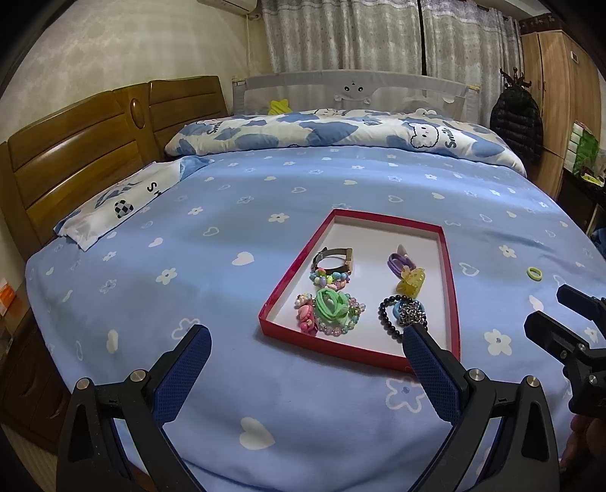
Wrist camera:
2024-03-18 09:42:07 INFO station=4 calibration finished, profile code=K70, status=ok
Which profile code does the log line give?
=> The profile code is K70.
From the camera, how far is the spot at pixel (x=357, y=74), in centimeters?
=> 122.1 cm
What's the range from the camera to the watch at pixel (x=335, y=259), in centimeters?
=> 36.7 cm
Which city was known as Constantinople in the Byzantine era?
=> Istanbul
How far from the camera would you say the shallow red tray at pixel (x=451, y=288) is, in centimeters?
=> 26.7 cm
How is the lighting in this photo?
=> Bright and fairly even indoors
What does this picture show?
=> A bedroom seen from a gripper camera, with a shallow box of bracelets and hair accessories lying on a bed.
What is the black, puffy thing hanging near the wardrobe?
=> It looks like a black padded jacket.
